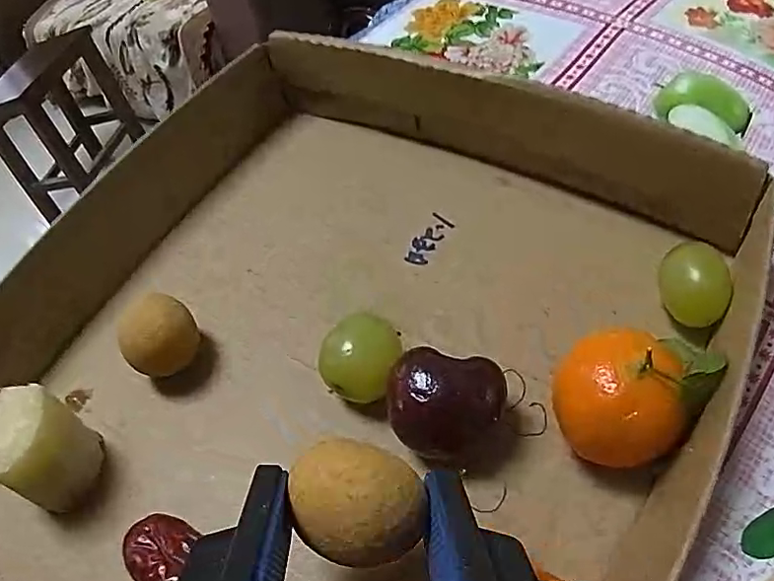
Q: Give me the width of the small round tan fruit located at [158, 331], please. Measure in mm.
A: roughly 26 mm
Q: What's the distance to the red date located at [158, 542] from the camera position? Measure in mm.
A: roughly 137 mm
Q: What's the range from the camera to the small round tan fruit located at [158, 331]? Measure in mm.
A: roughly 175 mm
